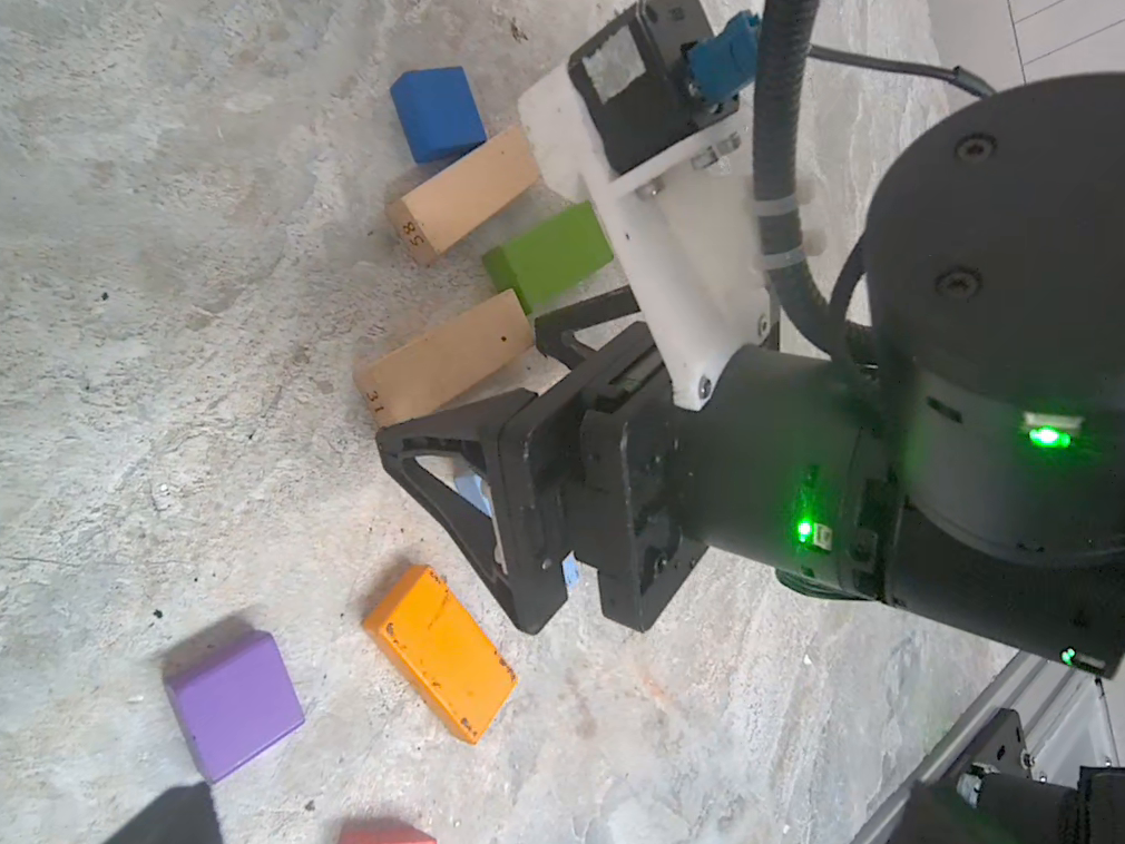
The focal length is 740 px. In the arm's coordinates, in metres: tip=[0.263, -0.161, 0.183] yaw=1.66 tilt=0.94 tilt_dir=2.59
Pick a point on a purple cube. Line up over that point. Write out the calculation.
Purple cube: at (235, 702)
Going straight down, the gripper lands at: (191, 701)
Gap right in the image ~ 0.013 m
Gap up in the image ~ -0.001 m
Image right, in the arm's axes = (cos(yaw), sin(yaw)) = (cos(1.66), sin(1.66)) = (-0.089, 0.996)
Image up, in the arm's axes = (-sin(yaw), cos(yaw)) = (-0.996, -0.089)
Move = gap right * image right + gap up * image up = 0.013 * (-0.089, 0.996) + (-0.001) * (-0.996, -0.089) = (0.000, 0.013) m
Goal = tip + move = (0.263, -0.161) + (0.000, 0.013) = (0.263, -0.148) m
Length of the move = sqrt(0.000**2 + 0.013**2) = 0.013 m
Lined up before moving (within 0.02 m)? 0.013 < 0.02, so yes
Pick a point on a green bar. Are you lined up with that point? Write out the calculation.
Green bar: at (547, 261)
Going straight down, the gripper lands at: (191, 701)
Gap right in the image ~ 0.127 m
Gap up in the image ~ 0.159 m
Image right, in the arm's axes = (cos(yaw), sin(yaw)) = (cos(1.66), sin(1.66)) = (-0.089, 0.996)
Image up, in the arm's axes = (-sin(yaw), cos(yaw)) = (-0.996, -0.089)
Move = gap right * image right + gap up * image up = 0.127 * (-0.089, 0.996) + 0.159 * (-0.996, -0.089) = (-0.170, 0.112) m
Goal = tip + move = (0.263, -0.161) + (-0.170, 0.112) = (0.093, -0.049) m
Length of the move = sqrt((-0.170)**2 + 0.112**2) = 0.204 m
Lined up (within 0.02 m)? 0.204 >= 0.02, so no
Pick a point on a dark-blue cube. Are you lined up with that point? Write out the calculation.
Dark-blue cube: at (436, 108)
Going straight down, the gripper lands at: (191, 701)
Gap right in the image ~ 0.067 m
Gap up in the image ~ 0.204 m
Image right, in the arm's axes = (cos(yaw), sin(yaw)) = (cos(1.66), sin(1.66)) = (-0.089, 0.996)
Image up, in the arm's axes = (-sin(yaw), cos(yaw)) = (-0.996, -0.089)
Move = gap right * image right + gap up * image up = 0.067 * (-0.089, 0.996) + 0.204 * (-0.996, -0.089) = (-0.209, 0.049) m
Goal = tip + move = (0.263, -0.161) + (-0.209, 0.049) = (0.054, -0.112) m
Length of the move = sqrt((-0.209)**2 + 0.049**2) = 0.215 m
Lined up (within 0.02 m)? 0.215 >= 0.02, so no
